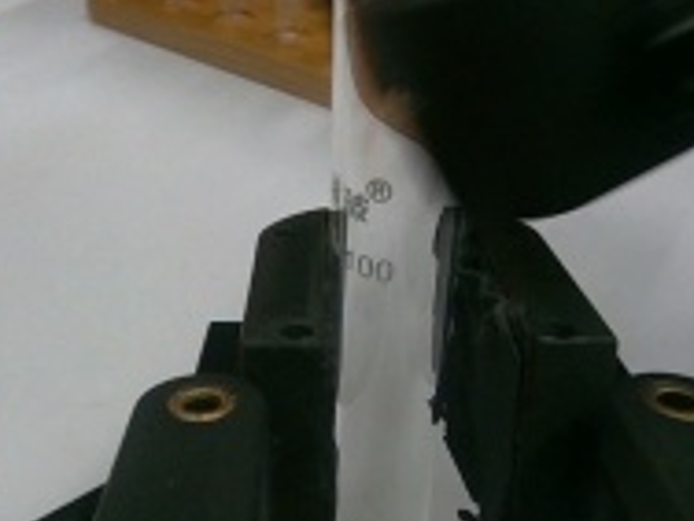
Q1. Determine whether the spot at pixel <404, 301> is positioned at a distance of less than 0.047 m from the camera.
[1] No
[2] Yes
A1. [1]

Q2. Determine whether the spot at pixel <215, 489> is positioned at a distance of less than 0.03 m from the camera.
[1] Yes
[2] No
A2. [2]

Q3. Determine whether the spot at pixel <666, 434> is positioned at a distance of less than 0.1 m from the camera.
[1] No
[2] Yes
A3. [2]

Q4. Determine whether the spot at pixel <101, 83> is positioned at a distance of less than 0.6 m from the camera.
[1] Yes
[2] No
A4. [1]

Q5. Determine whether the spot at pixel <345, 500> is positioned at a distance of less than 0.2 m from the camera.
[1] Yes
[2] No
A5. [1]

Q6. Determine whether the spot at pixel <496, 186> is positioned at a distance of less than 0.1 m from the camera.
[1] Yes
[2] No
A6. [1]

